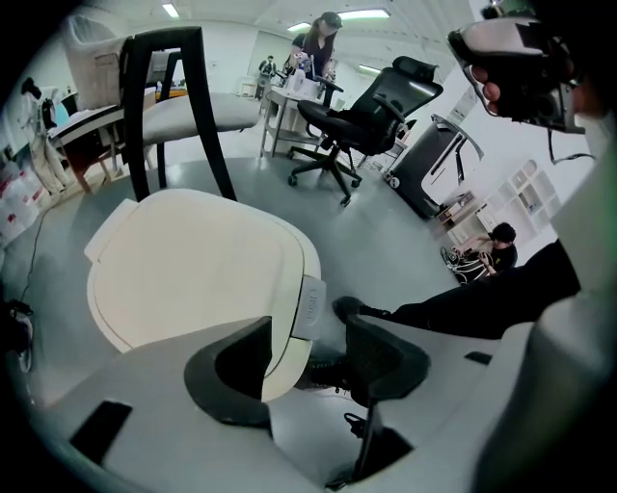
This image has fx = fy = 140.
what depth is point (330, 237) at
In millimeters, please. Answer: 777
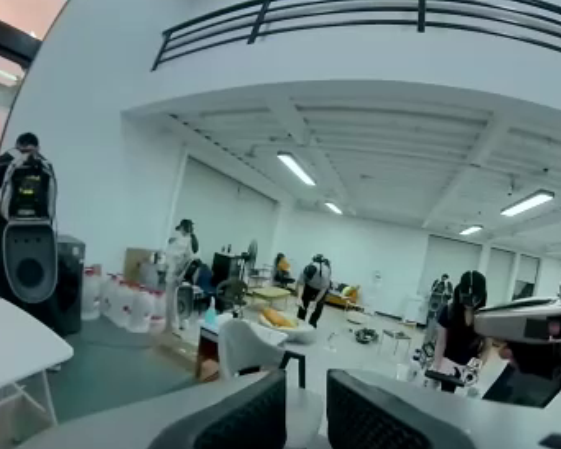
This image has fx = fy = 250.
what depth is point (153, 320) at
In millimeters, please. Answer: 2625
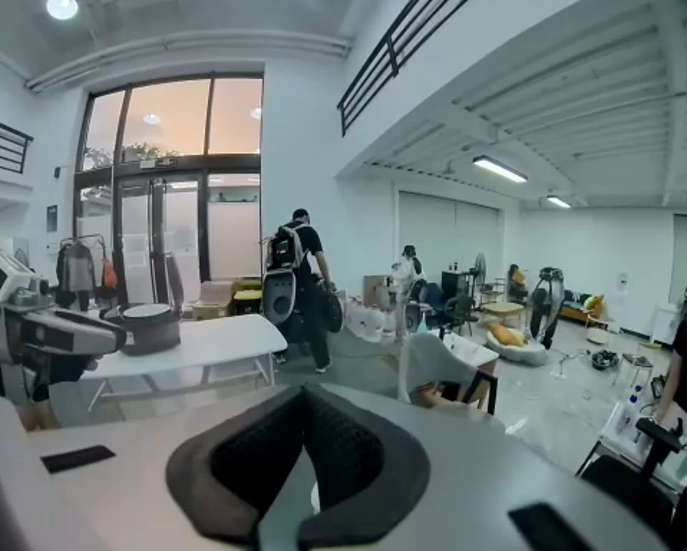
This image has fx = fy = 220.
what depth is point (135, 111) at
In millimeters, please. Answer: 2195
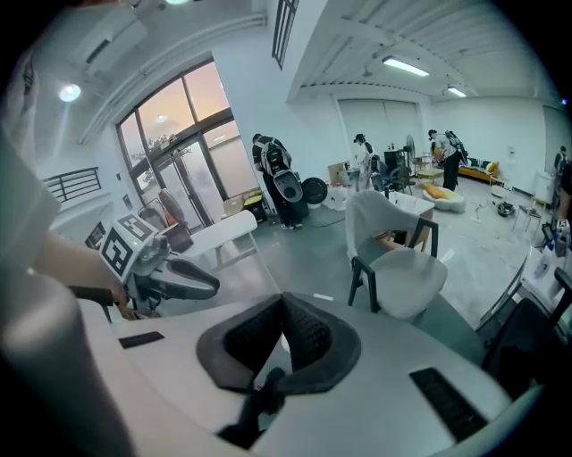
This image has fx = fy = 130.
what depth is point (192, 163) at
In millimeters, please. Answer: 2866
